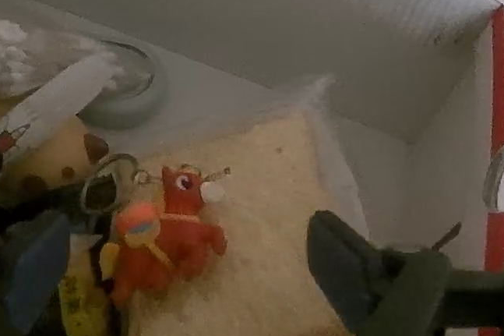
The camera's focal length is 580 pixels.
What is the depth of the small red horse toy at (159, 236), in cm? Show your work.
Physical span ~ 3.7 cm
Edges: (115, 236), (225, 238)
Span in pixels = sqrt((225 - 115)**2 + (238 - 236)**2) = 110 px
Distance = focal length * physical span / span in pixels = 580 * 3.7 / 110 = 19.5 cm
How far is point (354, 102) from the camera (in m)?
0.306
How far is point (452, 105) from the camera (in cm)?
25.8
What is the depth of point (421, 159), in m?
0.276
